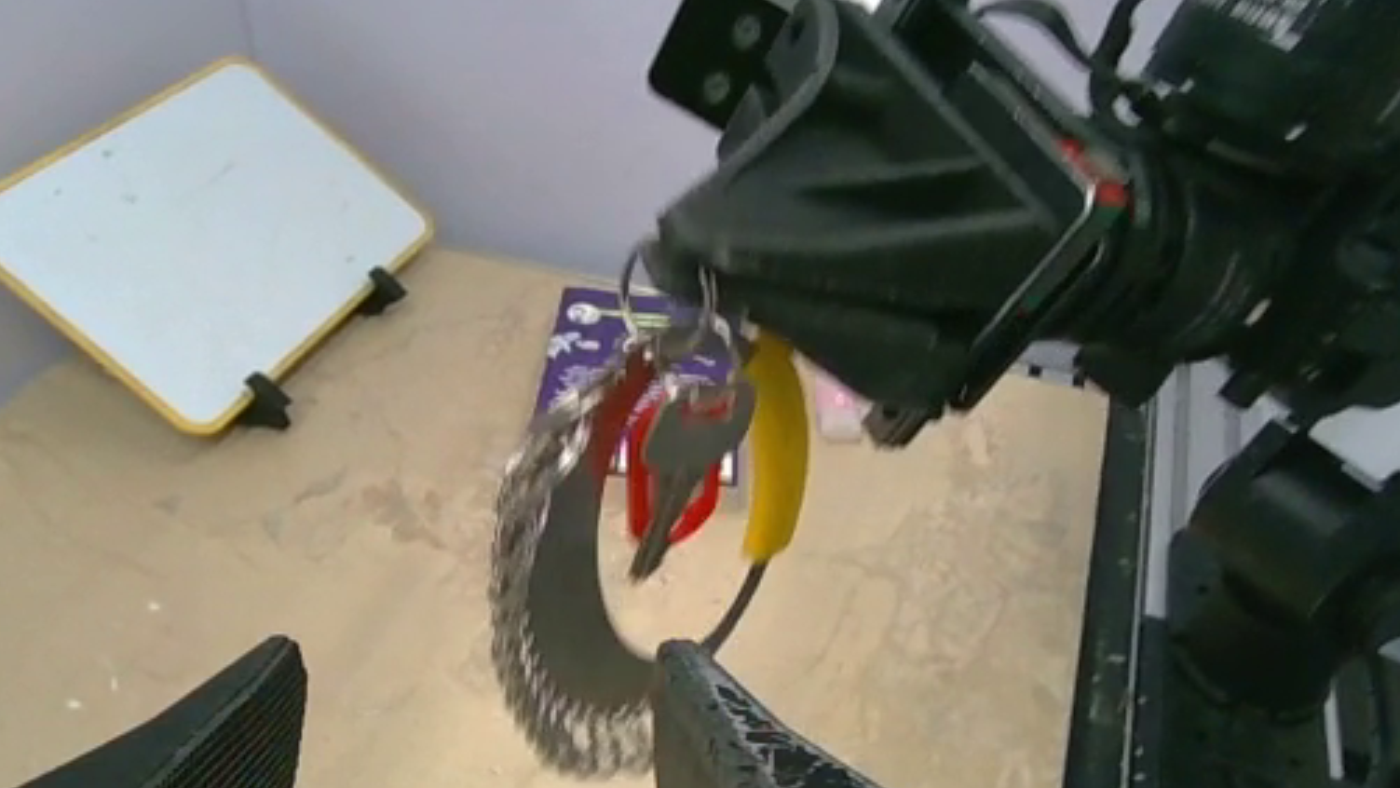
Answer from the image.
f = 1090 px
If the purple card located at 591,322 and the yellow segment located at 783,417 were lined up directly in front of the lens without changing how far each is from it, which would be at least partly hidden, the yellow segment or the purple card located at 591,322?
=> the purple card
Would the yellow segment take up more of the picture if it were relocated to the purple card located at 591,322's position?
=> no
